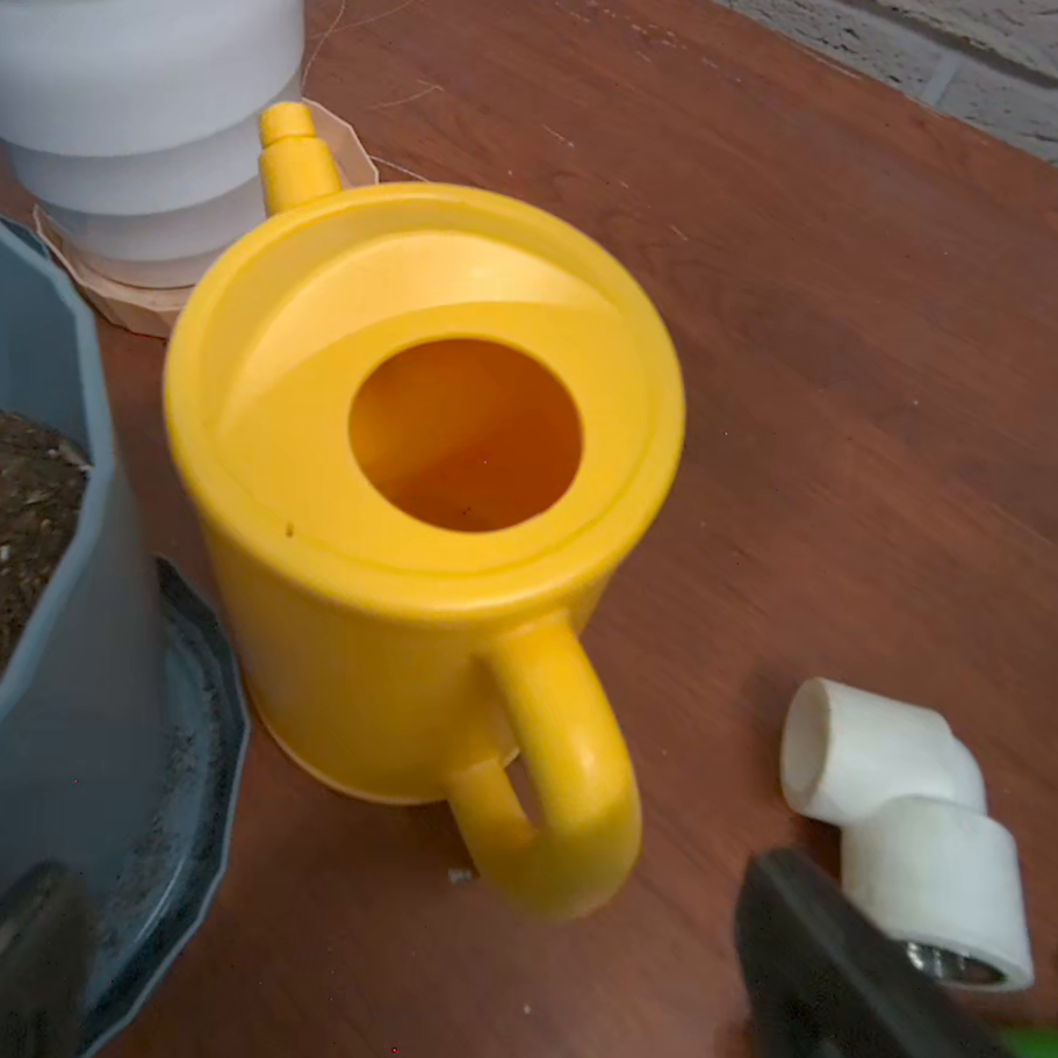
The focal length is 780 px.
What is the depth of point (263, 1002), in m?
0.180
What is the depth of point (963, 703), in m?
0.233
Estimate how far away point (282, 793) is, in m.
0.203
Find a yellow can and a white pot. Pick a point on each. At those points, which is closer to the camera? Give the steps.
Yellow can: at (388, 351), depth ~ 14.6 cm
White pot: at (117, 80), depth ~ 21.9 cm
Comparison: 14.6 < 21.9
Answer: yellow can
